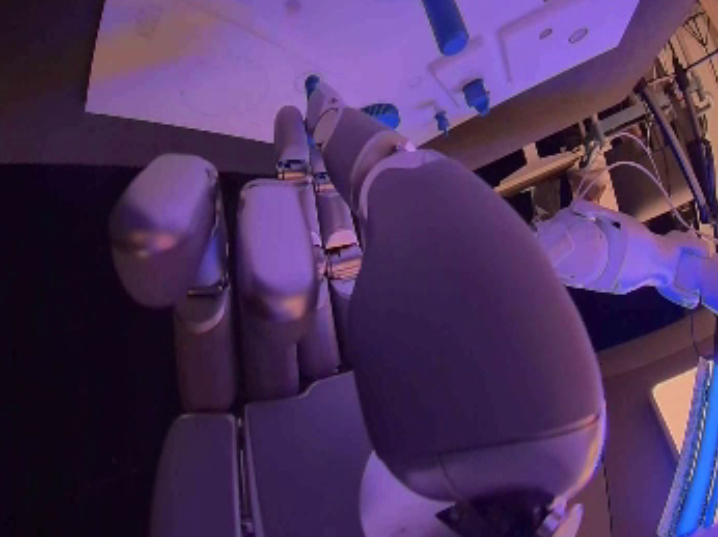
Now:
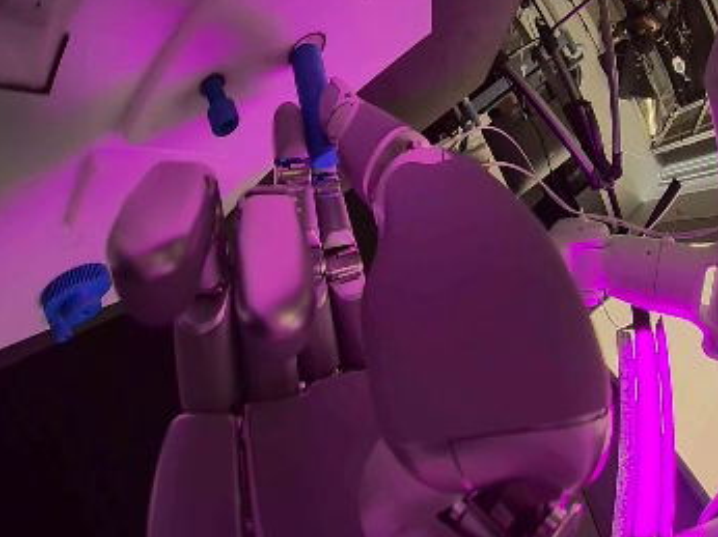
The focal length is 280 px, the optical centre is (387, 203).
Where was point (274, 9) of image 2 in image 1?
[581, 13]
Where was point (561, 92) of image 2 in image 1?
[687, 128]
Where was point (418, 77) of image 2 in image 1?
[594, 77]
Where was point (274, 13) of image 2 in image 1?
[580, 15]
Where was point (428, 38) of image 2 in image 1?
[612, 51]
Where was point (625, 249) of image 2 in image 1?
out of view
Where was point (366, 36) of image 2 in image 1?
[592, 39]
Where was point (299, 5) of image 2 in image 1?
[587, 15]
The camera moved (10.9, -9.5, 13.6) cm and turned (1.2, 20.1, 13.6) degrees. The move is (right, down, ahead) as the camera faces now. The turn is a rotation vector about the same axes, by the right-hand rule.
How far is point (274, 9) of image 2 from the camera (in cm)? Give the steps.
In image 1: (581, 13)
Lens distortion: too large to triangulate
Depth ≈ 10.2 cm
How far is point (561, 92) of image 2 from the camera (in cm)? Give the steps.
In image 1: (687, 128)
Lens distortion: too large to triangulate
Depth ≈ 66.8 cm
